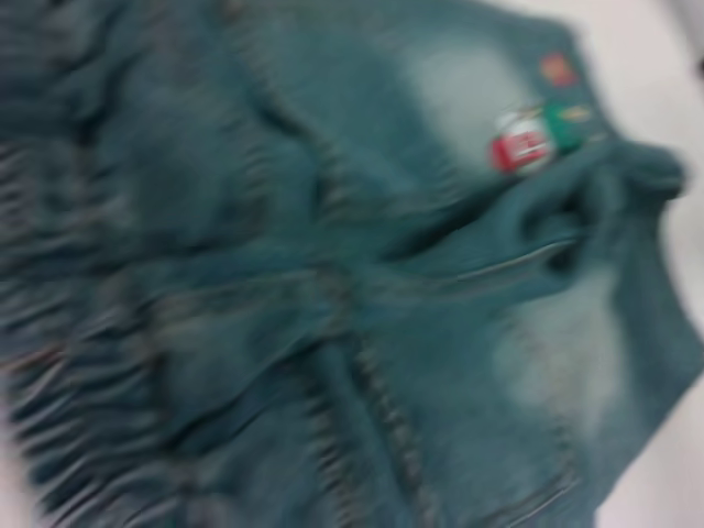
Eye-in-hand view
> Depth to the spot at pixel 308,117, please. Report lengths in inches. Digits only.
12.3
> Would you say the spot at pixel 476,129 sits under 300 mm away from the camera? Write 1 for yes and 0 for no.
0
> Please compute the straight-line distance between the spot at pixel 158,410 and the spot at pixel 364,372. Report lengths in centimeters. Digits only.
9.7
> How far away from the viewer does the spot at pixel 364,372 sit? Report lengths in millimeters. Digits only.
278
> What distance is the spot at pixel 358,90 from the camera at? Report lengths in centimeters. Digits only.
34.7
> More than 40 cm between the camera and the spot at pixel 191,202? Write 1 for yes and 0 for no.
0
